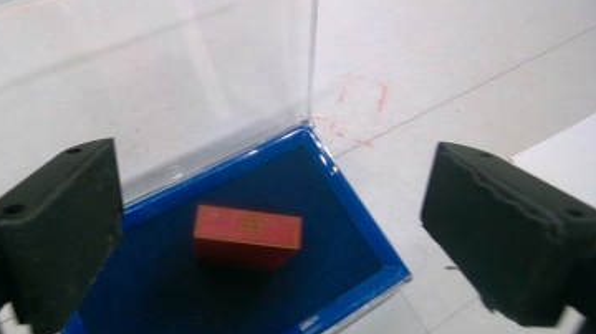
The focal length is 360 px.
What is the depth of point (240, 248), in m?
0.12
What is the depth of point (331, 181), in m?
0.16
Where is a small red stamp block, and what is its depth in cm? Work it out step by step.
Pixel: (244, 238)
Edges: (194, 233), (300, 245)
Size in the image = √((300 - 194)² + (245 - 233)²) = 107 px
Physical size ≈ 3.5 cm
Distance from the camera = focal length · physical size / size in the image = 360 · 3.5 / 107 = 11.8 cm
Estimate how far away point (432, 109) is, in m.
0.20
